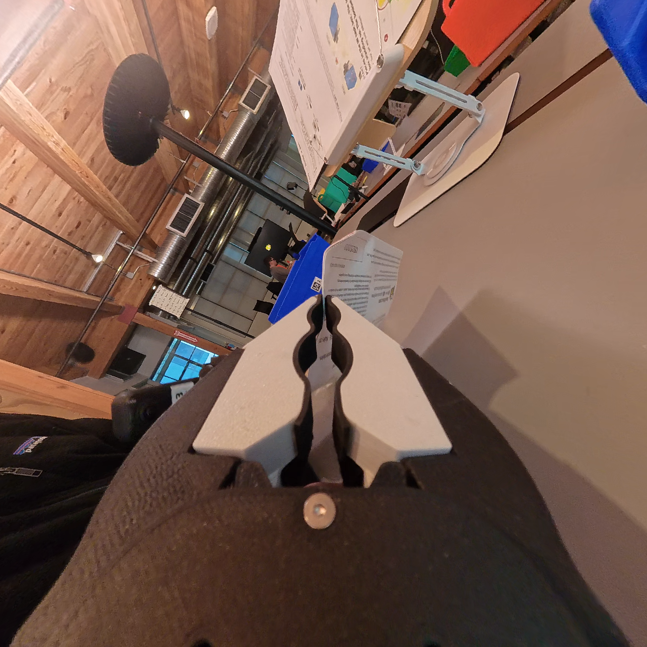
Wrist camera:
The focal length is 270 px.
<question>Taking 63 cm as the threshold, is the point at (391, 313) beyond it from the camera? Answer yes or no.</question>
<answer>No</answer>
<question>Based on this photo, what's the distance between the point at (12, 351) and the point at (627, 414)?</question>
<answer>Roughly 510.0 cm</answer>
<question>What's the camera's distance to the point at (380, 176)?</question>
<answer>Roughly 230.1 cm</answer>
<question>Could you check if the point at (60, 204) is closer to the camera than 100 cm? Answer yes or no.</question>
<answer>No</answer>
<question>When you look at this photo, can you tell me which of the two, the point at (12, 351) or the point at (498, 142), is positioned farther away from the camera that took it?</question>
<answer>The point at (12, 351)</answer>
<question>Report the point-to-point distance between the point at (60, 204) and the point at (391, 313).</question>
<answer>Roughly 419.4 cm</answer>
<question>Out of the point at (627, 414) and the point at (226, 519), which is closer in?</question>
<answer>The point at (226, 519)</answer>
